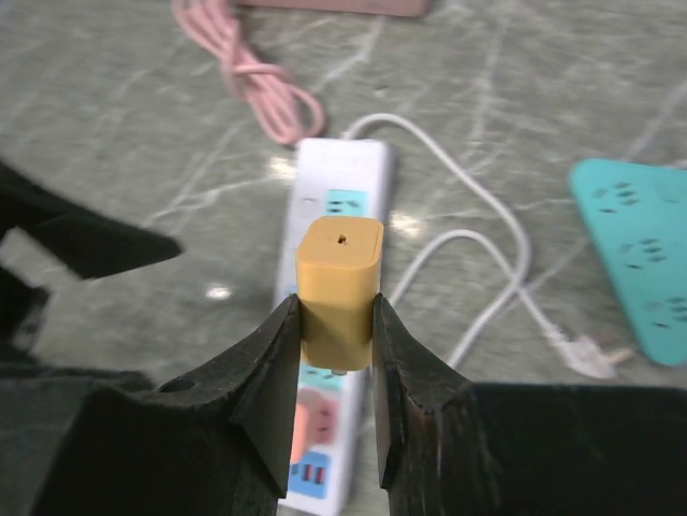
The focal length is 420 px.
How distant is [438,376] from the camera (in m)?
0.081

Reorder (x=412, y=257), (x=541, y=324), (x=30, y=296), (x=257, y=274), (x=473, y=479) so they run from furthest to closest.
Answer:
(x=257, y=274)
(x=412, y=257)
(x=541, y=324)
(x=30, y=296)
(x=473, y=479)

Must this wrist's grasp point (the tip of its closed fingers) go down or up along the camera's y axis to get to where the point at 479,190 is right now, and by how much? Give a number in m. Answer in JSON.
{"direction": "up", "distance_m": 0.071}

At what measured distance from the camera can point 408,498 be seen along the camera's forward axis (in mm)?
68

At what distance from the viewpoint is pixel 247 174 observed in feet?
1.324

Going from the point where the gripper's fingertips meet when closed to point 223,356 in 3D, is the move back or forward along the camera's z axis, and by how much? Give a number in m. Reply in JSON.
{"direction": "back", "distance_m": 0.055}

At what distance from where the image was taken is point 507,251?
0.337 meters

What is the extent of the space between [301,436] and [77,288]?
29.9 cm

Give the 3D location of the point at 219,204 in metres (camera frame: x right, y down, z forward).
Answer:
(-0.128, -0.049, 0.408)

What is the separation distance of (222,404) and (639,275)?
30.9cm

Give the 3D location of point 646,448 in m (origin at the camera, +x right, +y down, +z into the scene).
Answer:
(0.022, 0.014, 0.031)

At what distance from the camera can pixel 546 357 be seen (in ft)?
1.059

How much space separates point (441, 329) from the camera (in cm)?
34.5

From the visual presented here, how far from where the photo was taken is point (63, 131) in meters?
0.468

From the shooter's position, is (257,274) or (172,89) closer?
(257,274)

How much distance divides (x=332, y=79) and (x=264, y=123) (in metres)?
0.075

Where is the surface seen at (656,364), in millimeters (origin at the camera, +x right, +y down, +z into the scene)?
(222, 79, 304)

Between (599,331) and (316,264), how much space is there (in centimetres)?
27.5

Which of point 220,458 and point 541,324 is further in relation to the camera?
point 541,324

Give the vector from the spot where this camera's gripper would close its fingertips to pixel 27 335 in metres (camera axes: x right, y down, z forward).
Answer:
(-0.180, 0.027, 0.089)

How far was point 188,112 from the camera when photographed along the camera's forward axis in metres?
0.428

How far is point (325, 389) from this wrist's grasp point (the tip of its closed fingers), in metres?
0.204

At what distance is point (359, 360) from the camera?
148 mm

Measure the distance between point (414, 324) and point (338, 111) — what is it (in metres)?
0.203

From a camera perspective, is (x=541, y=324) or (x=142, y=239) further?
(x=541, y=324)

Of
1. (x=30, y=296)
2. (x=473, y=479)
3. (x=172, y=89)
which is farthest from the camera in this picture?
(x=172, y=89)

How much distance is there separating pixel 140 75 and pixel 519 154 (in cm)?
39.4
